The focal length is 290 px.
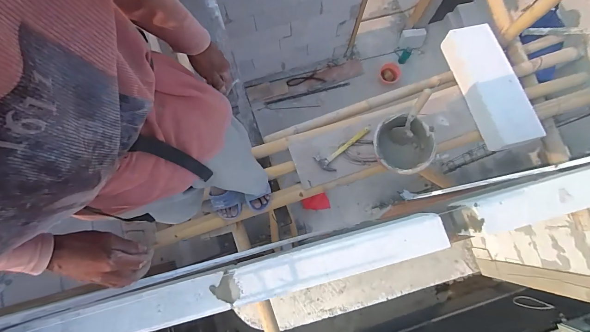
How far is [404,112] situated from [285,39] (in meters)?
1.81

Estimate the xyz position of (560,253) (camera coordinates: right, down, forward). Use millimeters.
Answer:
(1668, 547, 1796)

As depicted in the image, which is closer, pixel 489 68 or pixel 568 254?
pixel 489 68

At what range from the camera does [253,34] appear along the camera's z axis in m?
2.42

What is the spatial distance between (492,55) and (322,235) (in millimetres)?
1103

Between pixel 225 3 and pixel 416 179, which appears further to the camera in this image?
pixel 416 179

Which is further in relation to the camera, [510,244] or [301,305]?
[301,305]

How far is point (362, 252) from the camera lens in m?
0.76

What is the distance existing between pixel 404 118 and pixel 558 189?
0.52 meters

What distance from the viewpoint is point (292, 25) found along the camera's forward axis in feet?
7.96

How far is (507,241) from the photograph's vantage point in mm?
2240

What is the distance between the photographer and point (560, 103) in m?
1.27

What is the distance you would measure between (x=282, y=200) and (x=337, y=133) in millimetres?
393

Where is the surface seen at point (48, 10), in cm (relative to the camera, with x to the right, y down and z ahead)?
(-14.7, -9.2, 17.0)

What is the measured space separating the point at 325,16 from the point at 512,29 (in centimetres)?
143.2

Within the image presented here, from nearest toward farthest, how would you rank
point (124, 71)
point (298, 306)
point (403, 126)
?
point (124, 71)
point (403, 126)
point (298, 306)

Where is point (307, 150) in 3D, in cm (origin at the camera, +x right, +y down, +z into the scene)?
(5.8, -7.2, 129.4)

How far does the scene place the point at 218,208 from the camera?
3.954ft

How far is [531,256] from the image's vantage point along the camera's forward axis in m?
2.03

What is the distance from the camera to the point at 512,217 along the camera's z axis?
2.504 feet

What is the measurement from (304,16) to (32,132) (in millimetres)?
2496

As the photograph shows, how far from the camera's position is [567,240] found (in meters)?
1.72

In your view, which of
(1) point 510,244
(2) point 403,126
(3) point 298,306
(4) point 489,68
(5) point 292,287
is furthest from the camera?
(3) point 298,306
